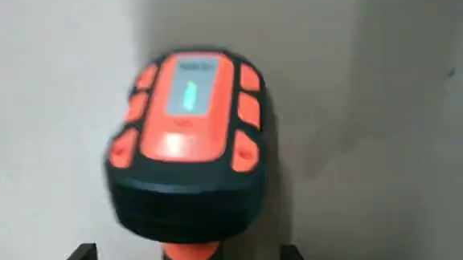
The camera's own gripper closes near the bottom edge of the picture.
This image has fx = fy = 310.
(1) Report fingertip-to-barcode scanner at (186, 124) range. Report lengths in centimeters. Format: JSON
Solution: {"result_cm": 7.0}
